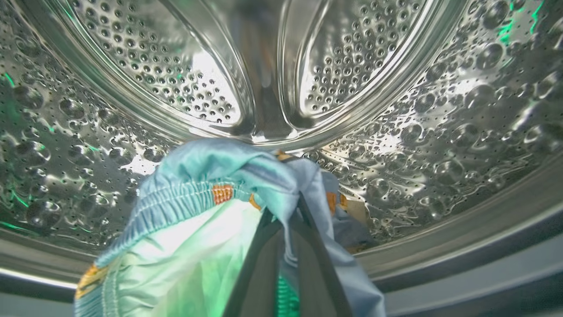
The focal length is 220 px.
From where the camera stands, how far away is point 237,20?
0.868 ft

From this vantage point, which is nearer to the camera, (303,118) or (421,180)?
(421,180)

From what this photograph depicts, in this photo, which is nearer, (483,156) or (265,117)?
(483,156)

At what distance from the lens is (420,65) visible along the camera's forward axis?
0.29 metres

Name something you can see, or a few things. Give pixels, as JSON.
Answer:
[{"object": "blue clothes", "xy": [211, 184]}]

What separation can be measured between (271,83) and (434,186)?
250 mm

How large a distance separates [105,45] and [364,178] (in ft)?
1.30

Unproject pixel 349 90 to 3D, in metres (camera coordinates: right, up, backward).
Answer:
(0.110, 0.124, -0.350)

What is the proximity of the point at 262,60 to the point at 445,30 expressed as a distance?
0.24 meters

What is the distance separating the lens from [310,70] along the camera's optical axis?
32.2 cm

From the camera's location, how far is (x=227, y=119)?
381 mm

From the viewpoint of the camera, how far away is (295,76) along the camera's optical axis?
32.3cm

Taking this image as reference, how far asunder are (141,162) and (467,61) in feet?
1.37

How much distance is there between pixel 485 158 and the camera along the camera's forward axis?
0.663ft

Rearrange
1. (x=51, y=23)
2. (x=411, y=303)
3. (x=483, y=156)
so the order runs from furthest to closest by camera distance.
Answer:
(x=51, y=23), (x=483, y=156), (x=411, y=303)

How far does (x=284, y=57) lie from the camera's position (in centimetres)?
30.1

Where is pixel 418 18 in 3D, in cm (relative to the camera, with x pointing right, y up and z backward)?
(18.0, 19.5, -27.8)

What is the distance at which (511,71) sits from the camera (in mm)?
193
